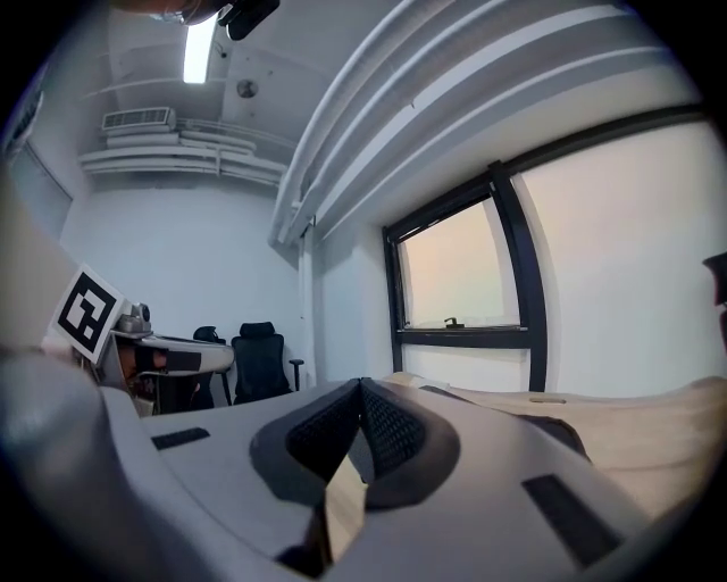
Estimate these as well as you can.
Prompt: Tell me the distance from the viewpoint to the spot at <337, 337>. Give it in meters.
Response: 1.44

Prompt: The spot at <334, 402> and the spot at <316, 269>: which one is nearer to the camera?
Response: spot at <334, 402>

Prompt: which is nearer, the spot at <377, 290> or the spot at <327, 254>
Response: spot at <377, 290>

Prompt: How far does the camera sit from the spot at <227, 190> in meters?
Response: 1.50

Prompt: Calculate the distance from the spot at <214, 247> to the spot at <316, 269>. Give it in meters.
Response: 1.13

